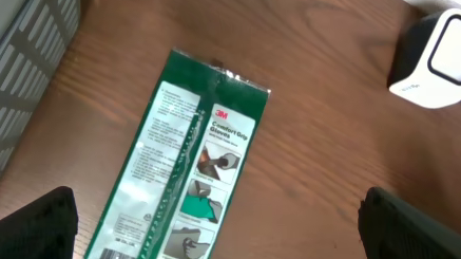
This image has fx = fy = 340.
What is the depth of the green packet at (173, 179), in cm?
40.9
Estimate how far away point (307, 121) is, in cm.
47.3
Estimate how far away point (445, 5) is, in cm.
52.6
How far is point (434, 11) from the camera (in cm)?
54.9
